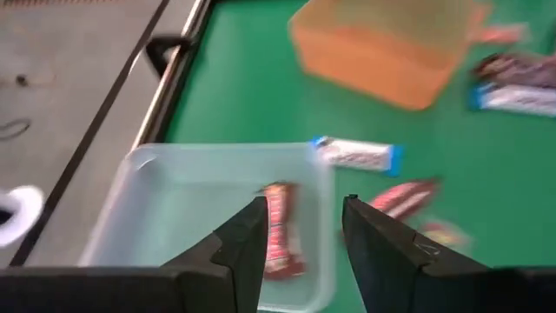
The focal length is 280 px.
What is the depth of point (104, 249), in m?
0.221
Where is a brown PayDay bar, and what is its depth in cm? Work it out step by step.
Location: (284, 265)
Edge pixels: (283, 182), (284, 278)
Span in pixels = sqrt((284 - 283)**2 + (278 - 182)**2) = 96 px
True span ~ 8.4 cm
Depth = focal length * true span / span in pixels = 280 * 8.4 / 96 = 24.5 cm
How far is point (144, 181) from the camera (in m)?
0.273
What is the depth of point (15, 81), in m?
1.905
